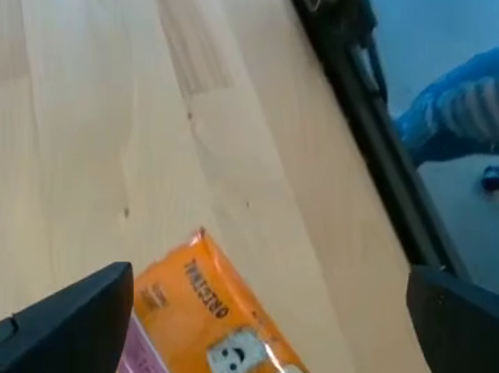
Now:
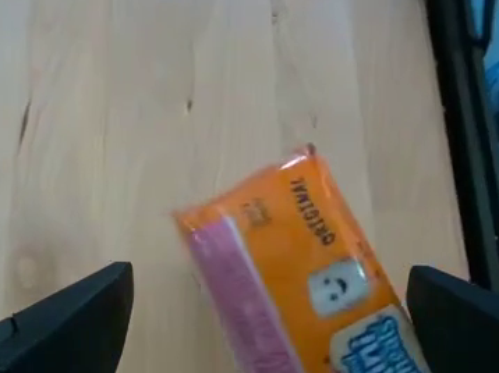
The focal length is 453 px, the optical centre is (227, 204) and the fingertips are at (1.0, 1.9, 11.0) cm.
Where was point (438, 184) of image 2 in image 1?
[376, 226]
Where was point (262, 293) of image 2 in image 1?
out of view
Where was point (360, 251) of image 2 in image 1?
[254, 319]
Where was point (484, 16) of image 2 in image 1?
[374, 71]
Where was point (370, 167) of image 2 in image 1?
[307, 228]
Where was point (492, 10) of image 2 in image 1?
[379, 65]
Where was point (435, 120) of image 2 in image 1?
[358, 170]
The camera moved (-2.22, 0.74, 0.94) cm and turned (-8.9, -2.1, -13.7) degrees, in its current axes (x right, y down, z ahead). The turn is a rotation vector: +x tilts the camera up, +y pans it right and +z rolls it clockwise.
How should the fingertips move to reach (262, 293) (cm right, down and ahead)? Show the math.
Same point in image 1: out of view, so can't triangulate
Depth ≈ 10.2 cm
Right of the camera = (x - centre x) × depth / focal length = (262 - 227) × 10.2 / 453 = 0.8 cm
Down from the camera = (y - centre y) × depth / focal length = (293 - 204) × 10.2 / 453 = 2.0 cm
From the fingertips = (right, down, depth) - fingertips = (0.8, 2.0, 10.2) - (1.0, 1.9, 11.0) = (-0.2, 0.1, -0.8) cm
Between the fingers? yes
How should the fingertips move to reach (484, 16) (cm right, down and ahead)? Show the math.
Same point in image 1: (374, 71)
Lens distortion: small
Without the rotation = (374, 71) rotated by (8.9, 2.1, 13.7) degrees = (439, 33)
Parallax in x = 439 - 484 = -45 px
Pixels from centre = 439 - 227 = 212 px
Depth = (focal length × move right - pixels from centre × move ahead) / parallax = (453 × (-2.22) - 212 × 0.94) / (-45) = (-1005.66 - 199.28) / (-45) = -1204.94 / (-45) = 26.8 cm
Right of the camera ≈ 15.4 cm
Down from the camera ≈ -11.4 cm
From the fingertips = (right, down, depth) - fingertips = (15.4, -11.4, 26.8) - (1.0, 1.9, 11.0) = (14.4, -13.3, 15.8) cm
Between the fingers? no
